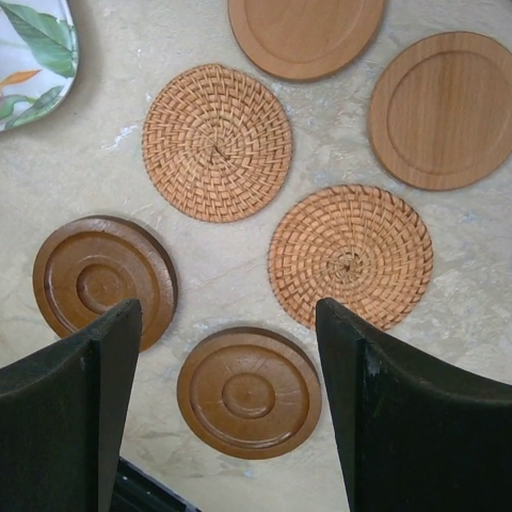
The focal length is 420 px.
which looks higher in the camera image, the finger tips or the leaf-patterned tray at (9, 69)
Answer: the leaf-patterned tray at (9, 69)
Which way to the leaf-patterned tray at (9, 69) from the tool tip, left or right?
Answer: left
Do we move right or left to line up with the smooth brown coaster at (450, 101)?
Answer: right
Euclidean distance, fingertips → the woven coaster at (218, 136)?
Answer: 15.4 cm
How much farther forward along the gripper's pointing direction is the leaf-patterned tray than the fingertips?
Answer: 19.3 cm
